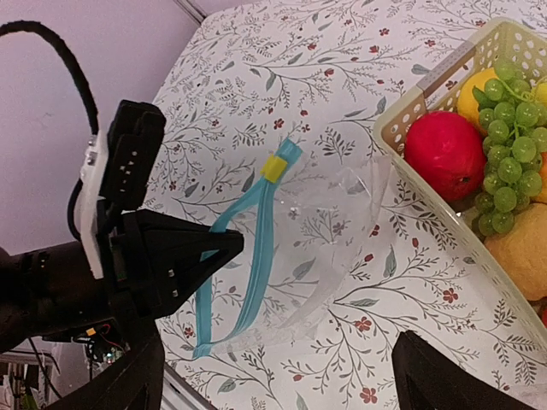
[request] What distance is the basket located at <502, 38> from the robot's fingertips?
[A] 73.1 cm
[B] 34.0 cm
[reply] B
[request] What distance is the food located at <443, 149> from the robot's fingertips?
[A] 37.8 cm
[B] 19.5 cm
[C] 73.1 cm
[reply] B
[request] What distance is the bag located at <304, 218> from the robot's fingertips?
[A] 100.5 cm
[B] 11.8 cm
[C] 49.2 cm
[D] 24.1 cm
[reply] D
